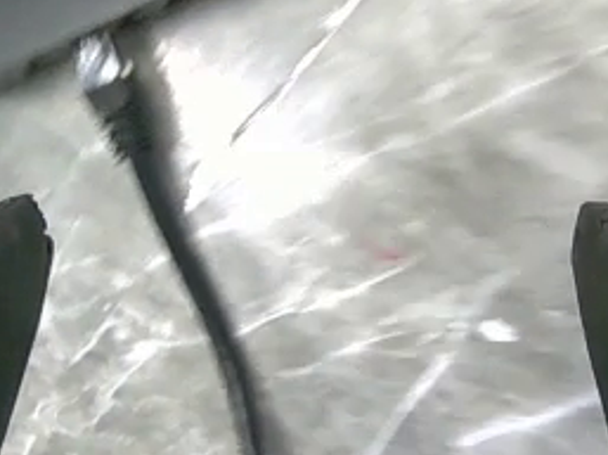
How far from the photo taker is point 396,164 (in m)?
0.25

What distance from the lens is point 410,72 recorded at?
242 mm

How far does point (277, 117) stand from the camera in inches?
9.94

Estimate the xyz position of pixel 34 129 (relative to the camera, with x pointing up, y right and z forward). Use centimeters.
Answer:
(2.9, -7.8, 27.1)

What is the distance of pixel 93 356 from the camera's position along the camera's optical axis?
0.28m

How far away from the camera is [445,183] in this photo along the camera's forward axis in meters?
0.24

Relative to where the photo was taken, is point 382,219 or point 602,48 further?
point 382,219

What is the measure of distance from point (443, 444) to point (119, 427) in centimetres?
9.3

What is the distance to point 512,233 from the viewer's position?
24.3cm

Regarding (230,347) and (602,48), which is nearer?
(602,48)

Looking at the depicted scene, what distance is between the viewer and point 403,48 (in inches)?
9.50

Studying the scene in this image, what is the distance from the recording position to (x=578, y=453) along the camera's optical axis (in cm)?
24.8

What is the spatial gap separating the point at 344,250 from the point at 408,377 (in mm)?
38

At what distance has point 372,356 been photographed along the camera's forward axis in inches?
10.13

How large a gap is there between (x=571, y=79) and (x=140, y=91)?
0.12 m

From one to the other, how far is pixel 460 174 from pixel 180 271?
82 mm

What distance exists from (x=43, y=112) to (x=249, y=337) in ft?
0.29

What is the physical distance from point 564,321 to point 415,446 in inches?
2.08

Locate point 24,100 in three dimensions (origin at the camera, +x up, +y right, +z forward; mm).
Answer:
(37, -81, 270)

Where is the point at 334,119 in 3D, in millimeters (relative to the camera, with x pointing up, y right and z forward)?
(29, 8, 249)
